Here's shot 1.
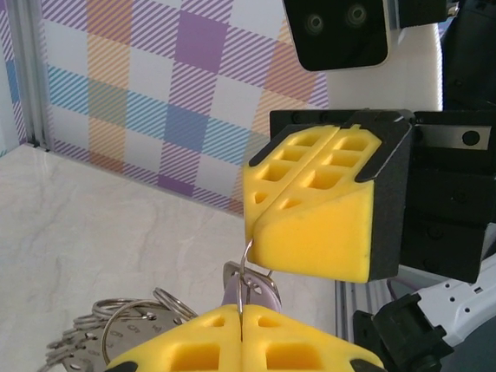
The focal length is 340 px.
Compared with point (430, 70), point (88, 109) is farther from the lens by 58.9 cm.
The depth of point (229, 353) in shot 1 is 6.6 cm.
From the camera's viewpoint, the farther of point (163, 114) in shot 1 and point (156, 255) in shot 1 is point (163, 114) in shot 1.
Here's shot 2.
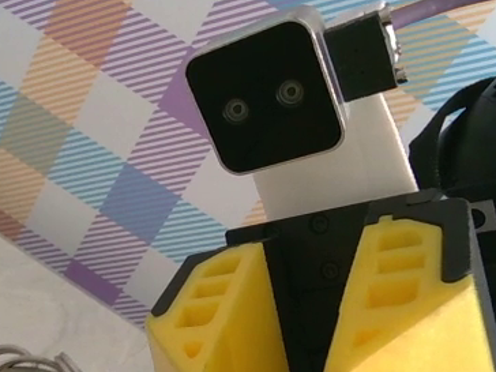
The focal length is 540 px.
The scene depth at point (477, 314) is 10.6 cm.
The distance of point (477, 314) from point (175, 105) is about 60.8 cm.
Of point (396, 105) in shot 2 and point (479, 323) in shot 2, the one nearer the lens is point (479, 323) in shot 2.
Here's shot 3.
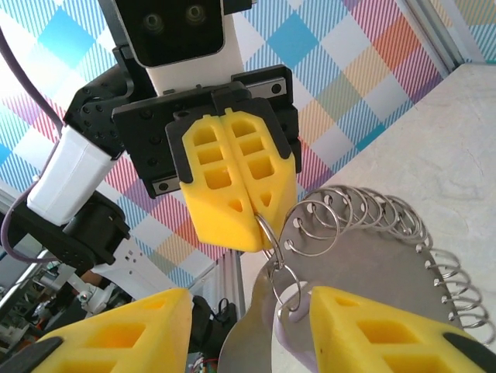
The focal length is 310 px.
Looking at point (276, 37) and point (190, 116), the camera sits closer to point (190, 116).
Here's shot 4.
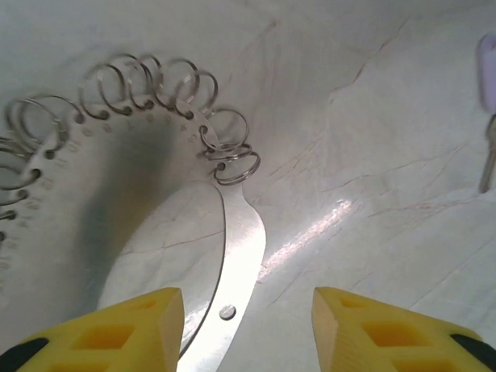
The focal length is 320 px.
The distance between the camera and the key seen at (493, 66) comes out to 19.9 cm.
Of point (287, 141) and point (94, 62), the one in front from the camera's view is point (94, 62).
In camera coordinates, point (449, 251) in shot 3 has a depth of 42.1 cm.
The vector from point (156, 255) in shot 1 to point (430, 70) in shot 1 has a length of 52.2 cm.
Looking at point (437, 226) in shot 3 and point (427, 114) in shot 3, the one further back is point (427, 114) in shot 3.
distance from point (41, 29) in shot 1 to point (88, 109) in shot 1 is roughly 16.8 cm
